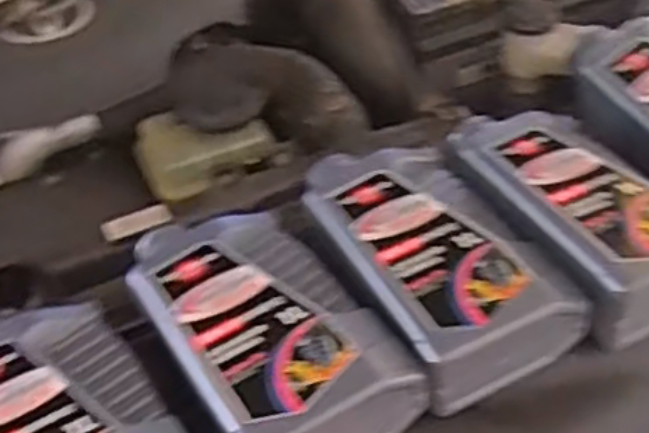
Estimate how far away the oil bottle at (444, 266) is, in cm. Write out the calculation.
Opposite edges: (336, 155), (492, 395)
True size ≈ 19.7 cm
Apparent size = √((492 - 336)² + (395 - 155)²) = 286 px
Focal length ≈ 850 px
Distance from the camera = focal length × true size / apparent size = 850 × 19.7 / 286 = 58.5 cm
